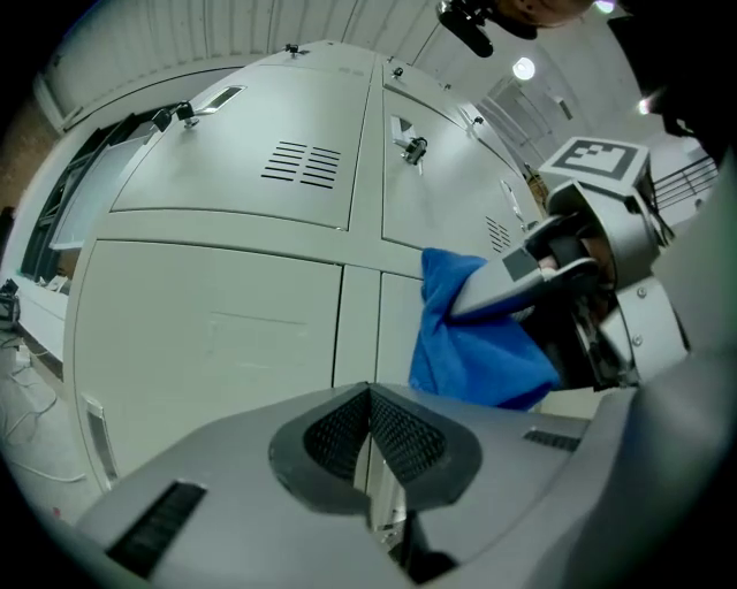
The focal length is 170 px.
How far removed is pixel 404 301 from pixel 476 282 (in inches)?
2.23

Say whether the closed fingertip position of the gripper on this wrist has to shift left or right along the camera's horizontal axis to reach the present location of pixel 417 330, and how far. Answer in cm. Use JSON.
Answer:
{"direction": "right", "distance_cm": 3.3}

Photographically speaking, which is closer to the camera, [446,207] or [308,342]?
[308,342]

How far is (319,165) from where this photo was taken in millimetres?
141

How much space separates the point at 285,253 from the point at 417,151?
0.17 m

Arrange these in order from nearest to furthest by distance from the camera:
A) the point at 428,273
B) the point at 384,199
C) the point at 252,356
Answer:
the point at 252,356
the point at 428,273
the point at 384,199

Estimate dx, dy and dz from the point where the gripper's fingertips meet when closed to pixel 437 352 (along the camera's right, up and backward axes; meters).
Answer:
(0.044, 0.011, -0.011)

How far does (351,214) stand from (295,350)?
11.6 centimetres

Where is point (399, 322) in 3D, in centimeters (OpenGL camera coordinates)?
(2.5, -2.1, -13.5)

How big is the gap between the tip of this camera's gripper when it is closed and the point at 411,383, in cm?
3.4

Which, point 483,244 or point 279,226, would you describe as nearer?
point 279,226

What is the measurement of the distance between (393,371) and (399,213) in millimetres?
144

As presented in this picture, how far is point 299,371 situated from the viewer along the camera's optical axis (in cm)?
10.3

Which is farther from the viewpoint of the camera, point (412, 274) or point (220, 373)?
point (412, 274)

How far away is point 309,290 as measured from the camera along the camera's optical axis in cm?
11.6

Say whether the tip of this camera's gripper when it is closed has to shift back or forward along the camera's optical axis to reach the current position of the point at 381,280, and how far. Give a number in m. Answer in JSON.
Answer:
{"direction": "forward", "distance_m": 0.027}

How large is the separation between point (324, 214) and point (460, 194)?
0.20 metres

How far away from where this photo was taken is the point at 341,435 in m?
0.07

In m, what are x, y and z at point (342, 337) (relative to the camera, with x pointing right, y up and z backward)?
(-0.017, -0.029, -0.117)

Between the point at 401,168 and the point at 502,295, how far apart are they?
0.601 feet

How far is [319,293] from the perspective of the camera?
0.12 m

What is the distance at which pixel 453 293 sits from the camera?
117 mm

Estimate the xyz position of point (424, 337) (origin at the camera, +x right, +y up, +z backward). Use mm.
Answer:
(44, -32, -128)

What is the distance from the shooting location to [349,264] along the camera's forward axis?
131 millimetres

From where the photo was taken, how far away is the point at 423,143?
0.520ft

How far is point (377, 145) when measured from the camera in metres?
0.18

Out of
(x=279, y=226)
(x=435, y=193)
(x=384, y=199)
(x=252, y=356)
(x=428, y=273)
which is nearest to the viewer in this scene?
(x=252, y=356)
